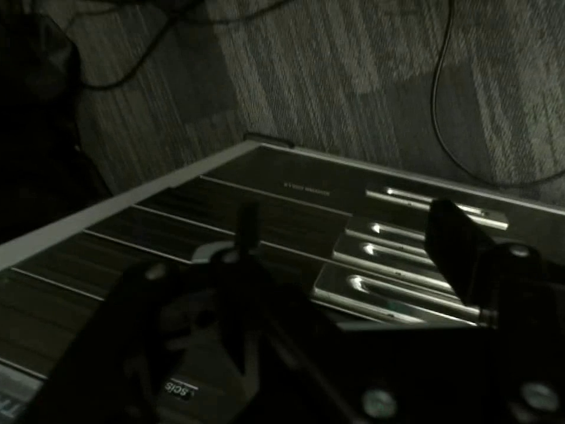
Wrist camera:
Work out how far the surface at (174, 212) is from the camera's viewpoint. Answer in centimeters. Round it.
49
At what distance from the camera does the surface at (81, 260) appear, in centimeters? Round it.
37
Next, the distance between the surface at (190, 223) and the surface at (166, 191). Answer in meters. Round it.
0.09
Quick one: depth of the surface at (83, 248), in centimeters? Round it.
39
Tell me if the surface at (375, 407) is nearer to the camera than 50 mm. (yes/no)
No
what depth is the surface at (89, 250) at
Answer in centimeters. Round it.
39
